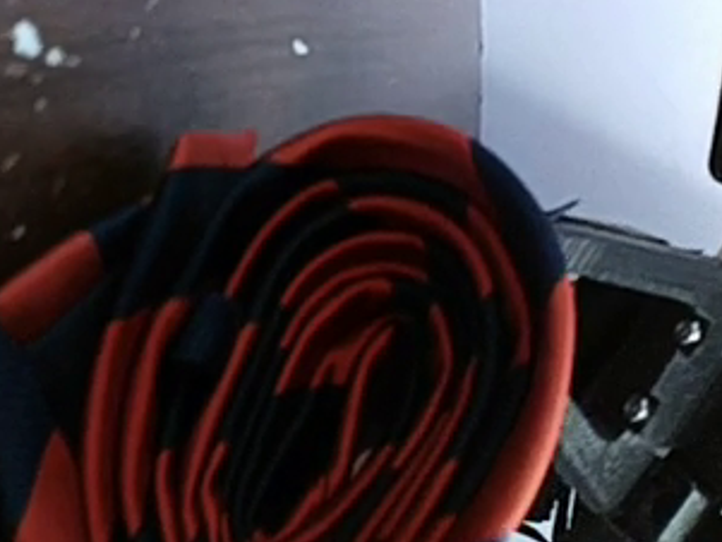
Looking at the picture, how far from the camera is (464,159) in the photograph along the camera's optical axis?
0.113m

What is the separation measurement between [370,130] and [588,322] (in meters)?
0.106

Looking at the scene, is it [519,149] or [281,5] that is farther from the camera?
[519,149]

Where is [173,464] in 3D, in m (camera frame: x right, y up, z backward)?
(-0.023, -0.024, -0.096)

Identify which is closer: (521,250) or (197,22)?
(521,250)

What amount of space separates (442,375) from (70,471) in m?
0.048

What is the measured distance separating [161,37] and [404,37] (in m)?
0.188

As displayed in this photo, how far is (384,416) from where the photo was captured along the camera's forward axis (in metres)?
0.107

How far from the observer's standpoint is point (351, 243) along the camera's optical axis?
11.4 cm

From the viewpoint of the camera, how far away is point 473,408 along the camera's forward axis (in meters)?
0.096

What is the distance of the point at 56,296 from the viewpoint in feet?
0.304

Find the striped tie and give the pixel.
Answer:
(284, 418)

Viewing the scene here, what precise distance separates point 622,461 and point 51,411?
0.133 metres

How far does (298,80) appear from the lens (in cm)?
19.1

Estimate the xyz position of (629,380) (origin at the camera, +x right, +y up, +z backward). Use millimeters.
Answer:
(62, -25, -180)

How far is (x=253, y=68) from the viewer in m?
0.163

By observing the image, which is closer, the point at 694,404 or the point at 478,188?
the point at 478,188

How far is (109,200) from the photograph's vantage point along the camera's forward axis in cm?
11.6
